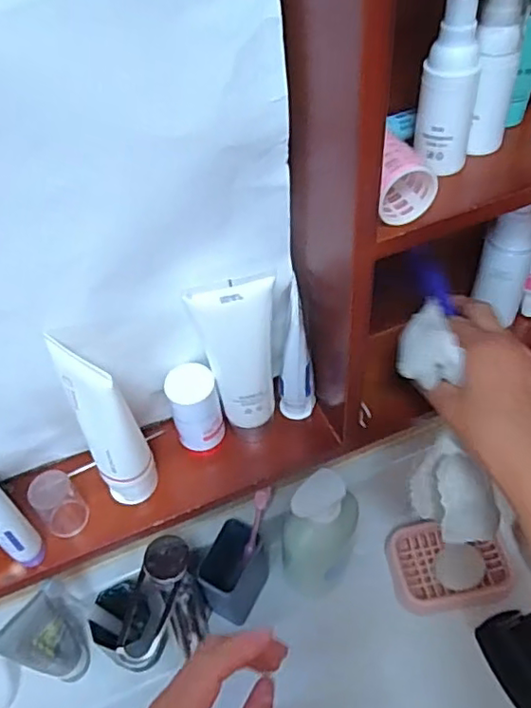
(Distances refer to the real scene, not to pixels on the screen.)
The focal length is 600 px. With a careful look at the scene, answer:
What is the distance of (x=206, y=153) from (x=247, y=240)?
0.253ft

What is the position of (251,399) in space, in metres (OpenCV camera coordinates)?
(-0.010, 0.032, 0.437)

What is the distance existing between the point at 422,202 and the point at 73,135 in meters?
0.19

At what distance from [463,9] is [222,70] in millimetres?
125

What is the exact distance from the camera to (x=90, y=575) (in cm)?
62.8

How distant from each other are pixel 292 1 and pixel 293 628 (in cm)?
63.4

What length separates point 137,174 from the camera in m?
0.31

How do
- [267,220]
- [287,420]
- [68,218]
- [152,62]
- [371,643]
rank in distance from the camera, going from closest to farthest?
[152,62]
[68,218]
[267,220]
[287,420]
[371,643]

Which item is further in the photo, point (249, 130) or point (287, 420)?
point (287, 420)

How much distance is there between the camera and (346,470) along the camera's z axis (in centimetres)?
68.2

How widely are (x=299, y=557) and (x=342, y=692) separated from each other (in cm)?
19.1

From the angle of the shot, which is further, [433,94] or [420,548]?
[420,548]

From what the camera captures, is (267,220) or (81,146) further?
(267,220)

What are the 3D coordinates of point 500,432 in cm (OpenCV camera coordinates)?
(14.1, 4.7, 36.7)

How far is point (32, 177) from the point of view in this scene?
29.0cm

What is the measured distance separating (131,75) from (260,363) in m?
0.21

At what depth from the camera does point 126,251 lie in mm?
344

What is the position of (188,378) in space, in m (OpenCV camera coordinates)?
(-0.055, 0.017, 0.428)

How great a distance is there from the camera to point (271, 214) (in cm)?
37.5

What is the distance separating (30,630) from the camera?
1.771 feet

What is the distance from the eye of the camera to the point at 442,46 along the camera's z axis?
0.31 m

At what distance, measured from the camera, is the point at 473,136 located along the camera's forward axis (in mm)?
357

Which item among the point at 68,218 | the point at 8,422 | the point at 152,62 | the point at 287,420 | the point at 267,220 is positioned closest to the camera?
the point at 152,62
